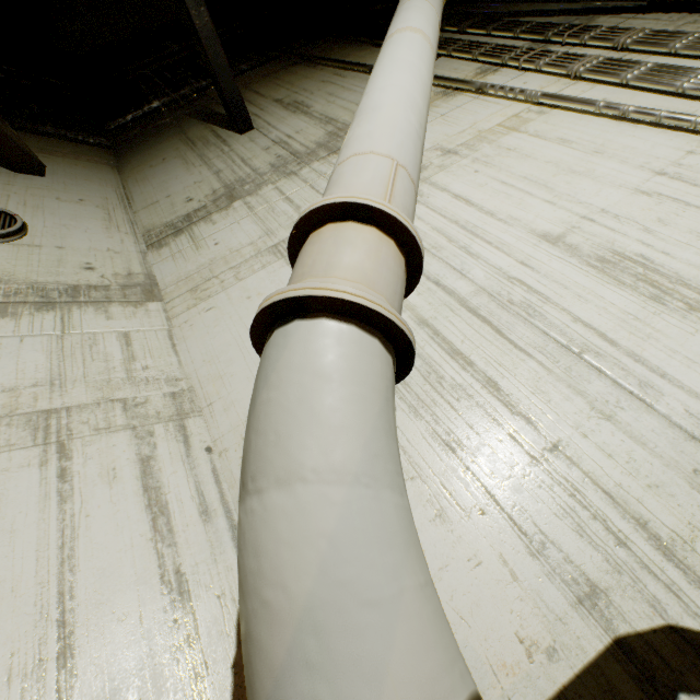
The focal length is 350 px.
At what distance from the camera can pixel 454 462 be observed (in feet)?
6.62

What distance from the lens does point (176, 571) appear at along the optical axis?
70.3 inches

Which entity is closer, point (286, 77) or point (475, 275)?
point (475, 275)

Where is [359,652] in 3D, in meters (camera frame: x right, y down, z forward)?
(0.02, 0.59, 0.68)

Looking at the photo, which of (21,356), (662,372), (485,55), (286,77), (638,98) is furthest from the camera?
(286,77)

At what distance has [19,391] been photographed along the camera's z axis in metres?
2.29

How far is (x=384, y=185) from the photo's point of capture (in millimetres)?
1623

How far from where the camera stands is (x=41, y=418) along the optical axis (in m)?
2.20

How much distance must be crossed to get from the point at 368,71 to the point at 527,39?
2.65 m

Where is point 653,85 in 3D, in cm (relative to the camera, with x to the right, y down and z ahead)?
(331, -288, 382)

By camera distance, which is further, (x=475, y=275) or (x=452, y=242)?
(x=452, y=242)

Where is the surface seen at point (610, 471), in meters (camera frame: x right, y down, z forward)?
(1.36, 0.63, 1.82)

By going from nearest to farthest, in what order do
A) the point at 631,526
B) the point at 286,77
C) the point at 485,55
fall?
the point at 631,526, the point at 485,55, the point at 286,77

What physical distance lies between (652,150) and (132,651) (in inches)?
208

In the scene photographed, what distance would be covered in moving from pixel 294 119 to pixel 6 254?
4444 mm

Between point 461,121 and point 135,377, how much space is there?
4.73 m

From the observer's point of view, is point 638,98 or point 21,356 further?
point 638,98

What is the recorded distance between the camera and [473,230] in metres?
3.18

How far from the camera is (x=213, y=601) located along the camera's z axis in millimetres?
1738

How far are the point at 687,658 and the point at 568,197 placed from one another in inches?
127

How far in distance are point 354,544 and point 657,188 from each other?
3.87m

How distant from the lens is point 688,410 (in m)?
1.92

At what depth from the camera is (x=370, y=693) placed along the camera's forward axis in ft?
2.12
